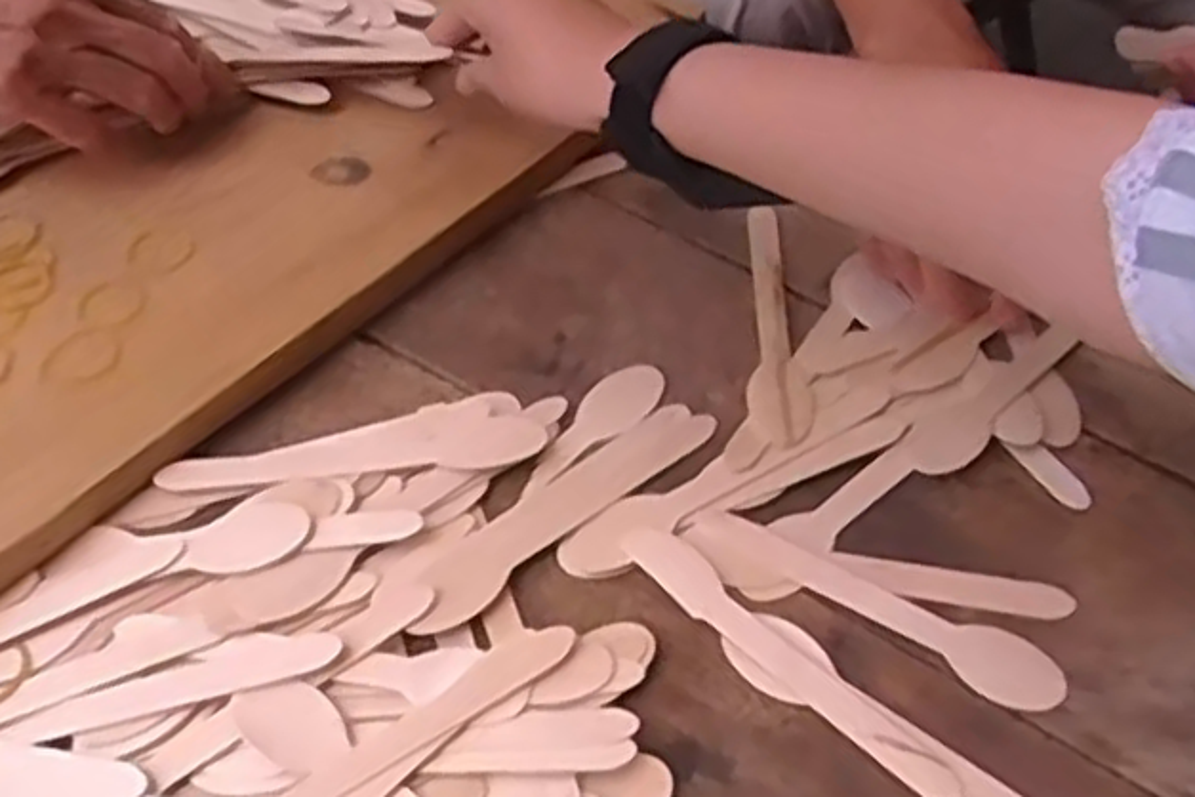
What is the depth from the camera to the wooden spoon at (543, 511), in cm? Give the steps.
Edges: (409, 632), (698, 415)
Actual span across the view ≈ 14.9 cm
Apparent span = √((698 - 409)² + (632 - 415)²) = 361 px
Focal length ≈ 1140 px
Distance = focal length × actual span / apparent span = 1140 × 14.9 / 361 = 47.1 cm
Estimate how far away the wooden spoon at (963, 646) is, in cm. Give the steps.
Edges: (701, 513), (1064, 698)
Actual span across the view ≈ 16.1 cm
Apparent span = √((1064 - 701)² + (698 - 513)²) = 407 px
Distance = focal length × actual span / apparent span = 1140 × 16.1 / 407 = 45.1 cm
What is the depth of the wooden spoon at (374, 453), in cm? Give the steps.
Edges: (157, 473), (548, 440)
Actual span across the view ≈ 16.6 cm
Apparent span = √((548 - 157)² + (473 - 440)²) = 392 px
Distance = focal length × actual span / apparent span = 1140 × 16.6 / 392 = 48.3 cm
